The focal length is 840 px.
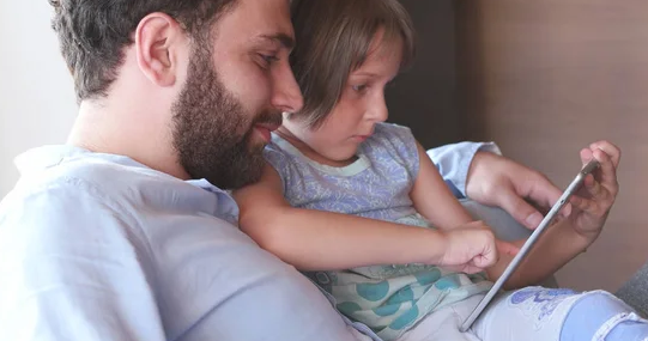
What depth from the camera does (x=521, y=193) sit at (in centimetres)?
152

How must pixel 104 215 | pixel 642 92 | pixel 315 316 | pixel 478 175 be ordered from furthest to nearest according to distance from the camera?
pixel 642 92
pixel 478 175
pixel 315 316
pixel 104 215

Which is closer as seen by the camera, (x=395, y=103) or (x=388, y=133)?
(x=388, y=133)

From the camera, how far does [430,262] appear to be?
1086 millimetres

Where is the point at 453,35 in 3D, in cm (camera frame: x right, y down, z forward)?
(40, -41, 257)

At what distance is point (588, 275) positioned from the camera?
2546 mm

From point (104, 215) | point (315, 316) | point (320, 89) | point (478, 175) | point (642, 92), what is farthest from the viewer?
point (642, 92)

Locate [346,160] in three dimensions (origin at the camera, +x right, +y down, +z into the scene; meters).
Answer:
(0.04, -0.02, 1.32)

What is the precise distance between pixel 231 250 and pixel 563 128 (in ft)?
6.03

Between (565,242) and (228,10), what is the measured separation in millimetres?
748

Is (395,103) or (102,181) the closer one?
(102,181)

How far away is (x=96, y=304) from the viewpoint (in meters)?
0.72

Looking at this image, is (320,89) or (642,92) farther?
(642,92)

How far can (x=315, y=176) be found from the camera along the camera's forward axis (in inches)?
48.4

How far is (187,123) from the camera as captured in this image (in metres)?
0.99

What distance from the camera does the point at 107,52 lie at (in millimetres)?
1001

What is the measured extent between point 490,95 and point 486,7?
0.89ft

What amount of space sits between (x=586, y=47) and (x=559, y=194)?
3.56 feet

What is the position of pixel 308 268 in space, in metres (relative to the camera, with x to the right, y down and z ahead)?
(-0.02, 0.12, 1.06)

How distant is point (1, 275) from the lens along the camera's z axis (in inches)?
28.6

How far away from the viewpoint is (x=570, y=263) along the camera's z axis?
2579mm

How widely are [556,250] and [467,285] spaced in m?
0.26

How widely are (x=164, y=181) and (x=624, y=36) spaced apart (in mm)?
1828
